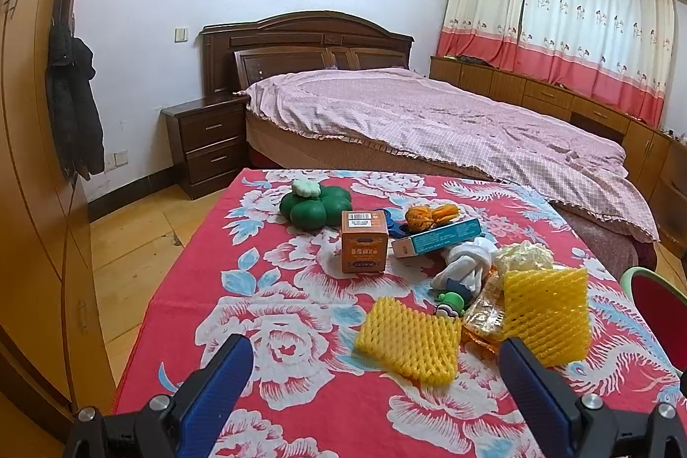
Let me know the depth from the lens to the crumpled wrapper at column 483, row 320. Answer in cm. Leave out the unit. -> 25.0
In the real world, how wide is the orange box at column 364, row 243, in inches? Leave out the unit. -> 1.8
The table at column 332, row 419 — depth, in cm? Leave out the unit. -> 18.9
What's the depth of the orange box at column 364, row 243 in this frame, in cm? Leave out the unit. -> 29.1
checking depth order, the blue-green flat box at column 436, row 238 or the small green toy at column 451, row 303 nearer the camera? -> small green toy
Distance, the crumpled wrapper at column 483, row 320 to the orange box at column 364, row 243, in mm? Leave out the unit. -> 131
